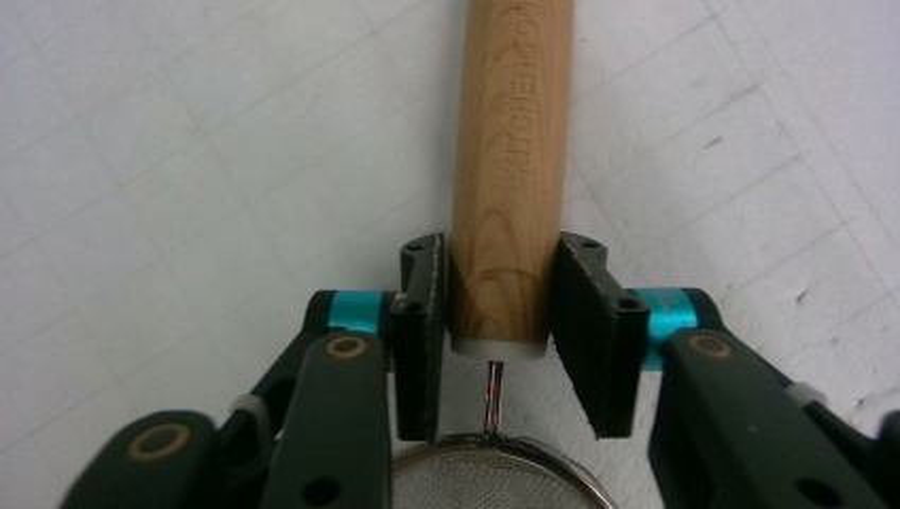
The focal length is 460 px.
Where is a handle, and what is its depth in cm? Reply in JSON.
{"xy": [514, 111], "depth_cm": 8.7}
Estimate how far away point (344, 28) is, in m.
0.112
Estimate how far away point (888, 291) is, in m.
0.110
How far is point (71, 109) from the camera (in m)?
0.111
